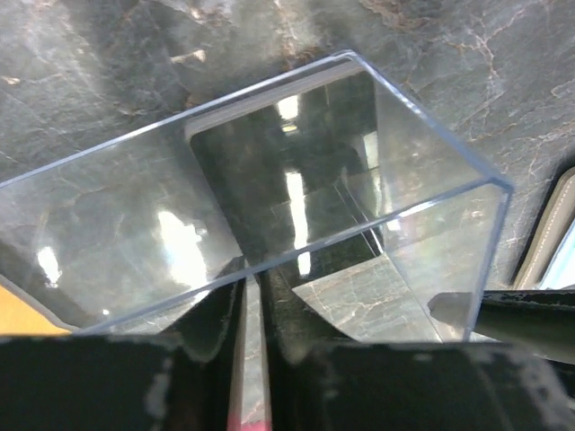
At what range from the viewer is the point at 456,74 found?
129 millimetres

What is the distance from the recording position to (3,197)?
0.112 metres

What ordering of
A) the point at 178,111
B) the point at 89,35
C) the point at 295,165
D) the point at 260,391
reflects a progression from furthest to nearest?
the point at 260,391 > the point at 295,165 > the point at 178,111 > the point at 89,35

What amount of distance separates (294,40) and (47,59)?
0.207 feet

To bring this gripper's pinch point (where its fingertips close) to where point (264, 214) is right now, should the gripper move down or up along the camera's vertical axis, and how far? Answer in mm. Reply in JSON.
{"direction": "up", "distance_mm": 19}

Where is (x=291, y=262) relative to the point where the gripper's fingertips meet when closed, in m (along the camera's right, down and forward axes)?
(0.015, 0.002, 0.024)

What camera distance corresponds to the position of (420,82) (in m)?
0.127

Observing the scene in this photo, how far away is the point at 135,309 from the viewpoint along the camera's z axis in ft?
0.527

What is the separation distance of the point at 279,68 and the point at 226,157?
1.25 inches

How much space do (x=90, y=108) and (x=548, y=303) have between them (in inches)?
5.39

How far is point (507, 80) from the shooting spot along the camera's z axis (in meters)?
0.136

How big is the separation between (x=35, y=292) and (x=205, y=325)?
0.098 metres

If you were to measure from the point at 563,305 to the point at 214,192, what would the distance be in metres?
0.107

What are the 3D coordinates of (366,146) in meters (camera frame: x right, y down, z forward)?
(0.026, -0.023, 0.135)

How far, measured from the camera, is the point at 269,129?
12.2 cm

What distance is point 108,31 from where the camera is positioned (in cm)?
9.1

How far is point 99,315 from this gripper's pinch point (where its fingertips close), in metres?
0.071

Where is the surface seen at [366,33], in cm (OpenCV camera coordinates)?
(2.2, -5.1, 11.1)

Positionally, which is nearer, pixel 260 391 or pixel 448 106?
pixel 448 106

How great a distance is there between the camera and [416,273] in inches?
8.20

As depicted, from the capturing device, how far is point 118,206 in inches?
4.97

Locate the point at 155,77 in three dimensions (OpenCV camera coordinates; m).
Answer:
(-0.035, -0.037, 0.102)

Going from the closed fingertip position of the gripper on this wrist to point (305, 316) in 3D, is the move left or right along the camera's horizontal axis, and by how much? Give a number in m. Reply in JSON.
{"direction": "right", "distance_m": 0.017}

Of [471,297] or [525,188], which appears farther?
[525,188]

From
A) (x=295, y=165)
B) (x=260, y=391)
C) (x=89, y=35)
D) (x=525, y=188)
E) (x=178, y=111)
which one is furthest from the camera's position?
(x=260, y=391)

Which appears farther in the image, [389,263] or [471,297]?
[389,263]

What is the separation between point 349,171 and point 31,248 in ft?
0.374
